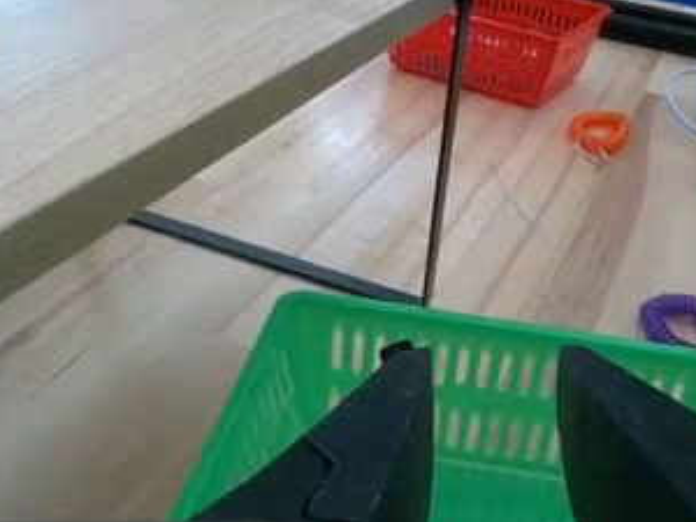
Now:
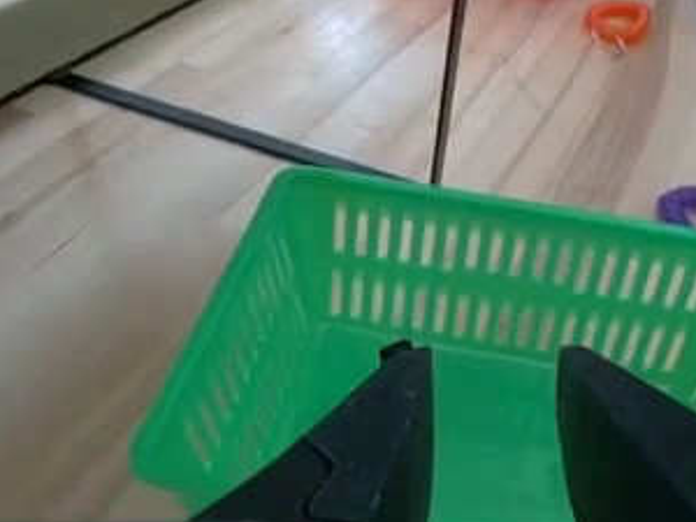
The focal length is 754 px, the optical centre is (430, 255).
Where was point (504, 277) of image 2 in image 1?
[492, 391]
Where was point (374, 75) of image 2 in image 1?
[369, 188]
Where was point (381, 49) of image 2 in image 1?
[376, 162]
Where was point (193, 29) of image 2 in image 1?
hidden
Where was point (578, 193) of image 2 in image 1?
[563, 303]
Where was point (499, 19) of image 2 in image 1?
[488, 131]
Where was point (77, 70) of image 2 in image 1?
hidden
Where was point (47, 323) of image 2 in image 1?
[57, 439]
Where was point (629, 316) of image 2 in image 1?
hidden
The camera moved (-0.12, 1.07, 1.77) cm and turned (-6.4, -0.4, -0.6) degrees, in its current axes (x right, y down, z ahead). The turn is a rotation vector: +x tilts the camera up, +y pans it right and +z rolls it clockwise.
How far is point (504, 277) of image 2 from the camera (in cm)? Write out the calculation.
Same point in image 1: (492, 391)
Lens distortion: small
Without the rotation = (492, 391) rotated by (6.4, 0.4, 0.6) degrees = (495, 306)
Shift in y = 306 - 277 = 29 px
Pixels from centre = 306 - 255 = 51 px
Depth = (focal length × move down - pixels from centre × move ahead) / shift = (754 × 1.07 - 51 × 1.77) / 29 = (806.78 - 90.27) / 29 = 716.51 / 29 = 24.7 cm
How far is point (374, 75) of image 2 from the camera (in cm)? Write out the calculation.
Same point in image 1: (369, 188)
Lens distortion: small
Without the rotation = (369, 188) rotated by (6.4, 0.4, 0.6) degrees = (375, 101)
Shift in y = 101 - 75 = 26 px
Pixels from centre = 101 - 255 = -154 px
Depth = (focal length × move down - pixels from centre × move ahead) / shift = (754 × 1.07 - (-154) × 1.77) / 26 = (806.78 - (-272.58)) / 26 = 1079.36 / 26 = 41.5 cm
